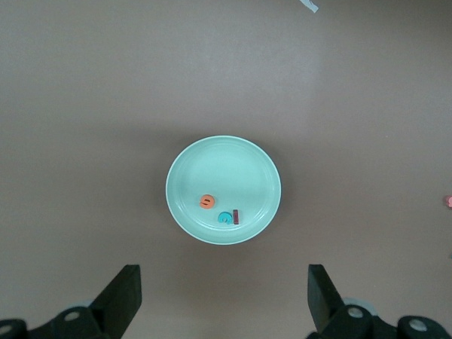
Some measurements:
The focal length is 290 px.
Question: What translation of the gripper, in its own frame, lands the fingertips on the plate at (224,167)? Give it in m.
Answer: Left 0.023 metres / up 0.021 metres / forward 0.354 metres

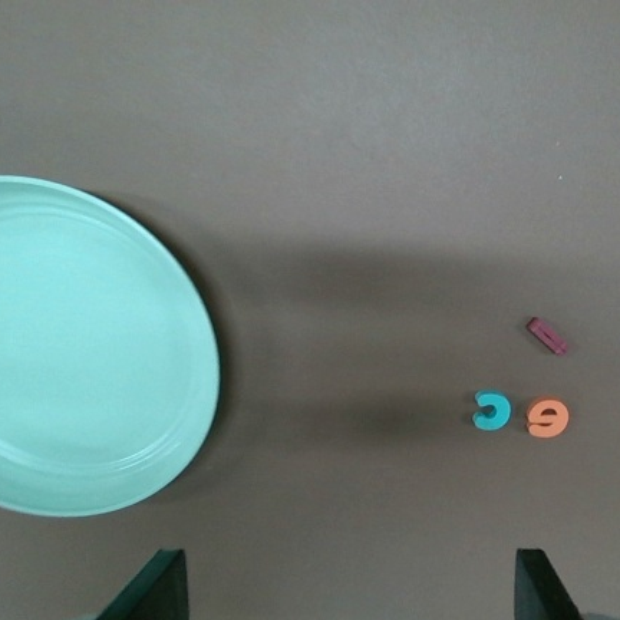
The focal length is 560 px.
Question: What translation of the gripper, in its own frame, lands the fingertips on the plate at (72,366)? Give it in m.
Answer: Left 0.178 metres / up 0.038 metres / forward 0.169 metres

